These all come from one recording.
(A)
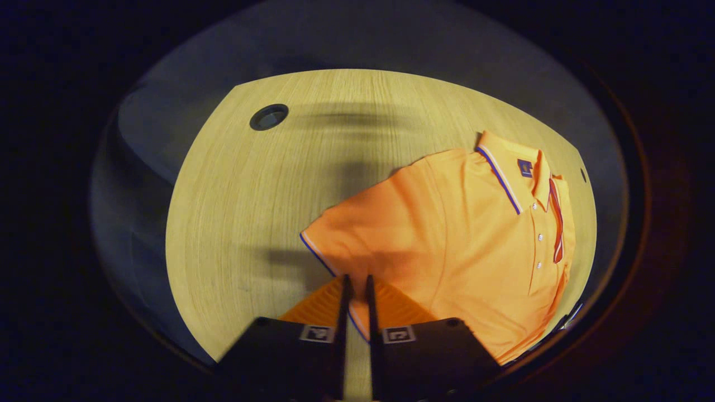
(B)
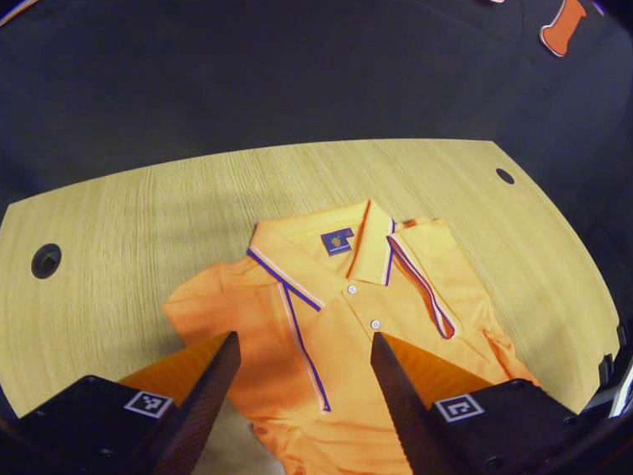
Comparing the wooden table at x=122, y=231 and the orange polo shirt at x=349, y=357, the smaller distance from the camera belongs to the orange polo shirt.
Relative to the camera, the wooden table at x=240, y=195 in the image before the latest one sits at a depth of 16.3 cm.
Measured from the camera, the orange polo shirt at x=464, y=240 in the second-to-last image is 15.4 cm away.
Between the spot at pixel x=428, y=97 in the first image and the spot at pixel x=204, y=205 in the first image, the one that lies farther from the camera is the spot at pixel x=428, y=97 in the first image.
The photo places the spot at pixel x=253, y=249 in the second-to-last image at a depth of 14.9 cm.
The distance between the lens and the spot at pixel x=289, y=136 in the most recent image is 37.8 cm.
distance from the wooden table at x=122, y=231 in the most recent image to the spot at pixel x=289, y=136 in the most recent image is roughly 28.1 cm
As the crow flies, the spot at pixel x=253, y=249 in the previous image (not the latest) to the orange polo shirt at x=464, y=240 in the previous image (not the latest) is 20.9 cm.
